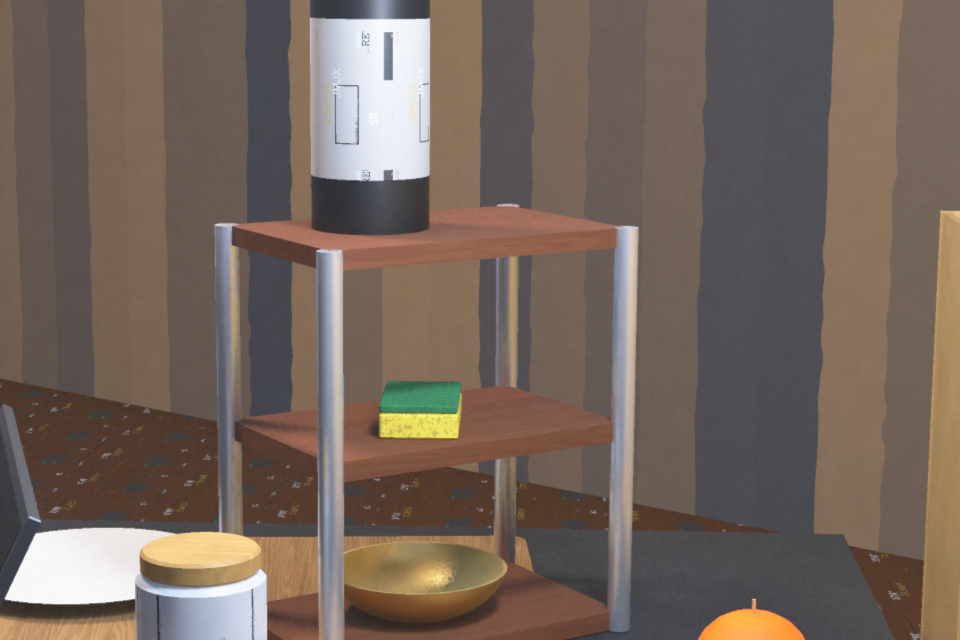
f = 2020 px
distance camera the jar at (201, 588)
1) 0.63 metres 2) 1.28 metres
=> 2
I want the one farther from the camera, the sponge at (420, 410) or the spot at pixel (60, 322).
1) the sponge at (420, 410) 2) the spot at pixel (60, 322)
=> 2
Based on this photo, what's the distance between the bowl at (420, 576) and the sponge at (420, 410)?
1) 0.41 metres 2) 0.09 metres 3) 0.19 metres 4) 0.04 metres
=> 3
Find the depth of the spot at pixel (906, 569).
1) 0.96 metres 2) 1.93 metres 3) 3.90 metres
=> 3
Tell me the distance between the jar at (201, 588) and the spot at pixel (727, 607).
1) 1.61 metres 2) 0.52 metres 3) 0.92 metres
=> 2
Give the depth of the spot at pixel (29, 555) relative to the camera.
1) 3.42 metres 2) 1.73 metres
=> 2
